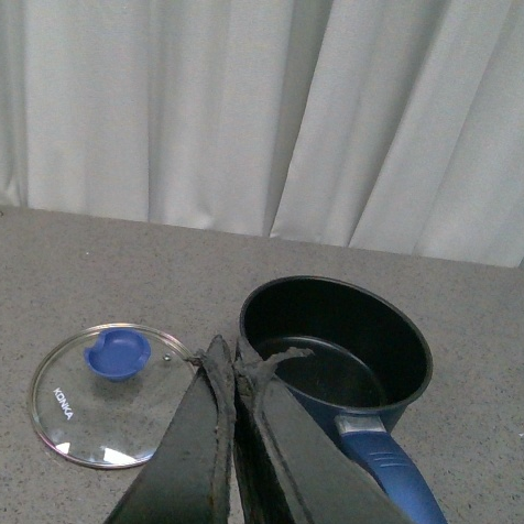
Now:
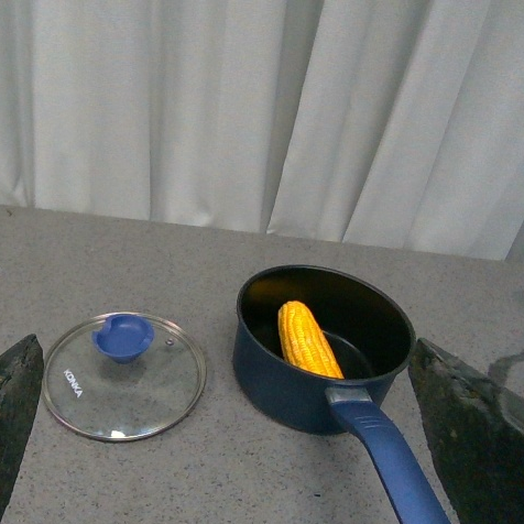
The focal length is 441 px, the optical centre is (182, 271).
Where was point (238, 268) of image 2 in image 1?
[240, 274]
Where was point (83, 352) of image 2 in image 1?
[75, 367]
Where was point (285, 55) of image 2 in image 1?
[293, 50]
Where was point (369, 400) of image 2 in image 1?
[383, 430]
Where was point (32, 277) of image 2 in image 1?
[23, 284]
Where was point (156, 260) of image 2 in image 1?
[154, 265]
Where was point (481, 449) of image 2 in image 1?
on the gripper
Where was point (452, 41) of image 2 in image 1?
[472, 36]
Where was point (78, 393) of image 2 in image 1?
[69, 415]
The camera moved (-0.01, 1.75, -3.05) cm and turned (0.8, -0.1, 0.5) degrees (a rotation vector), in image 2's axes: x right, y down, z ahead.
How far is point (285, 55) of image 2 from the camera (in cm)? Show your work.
In image 1: (293, 50)
Lens distortion: small
With the camera's turn undone = (293, 50) rotated by (-0.8, 0.1, -0.5) degrees = (291, 57)
Parallax in x = 291 - 285 = 6 px, too small to triangulate
Depth by eye ~ 58.7 cm
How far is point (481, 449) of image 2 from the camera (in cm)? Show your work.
In image 1: it moves with the camera, so can't triangulate
Depth by eye ~ 7.7 cm
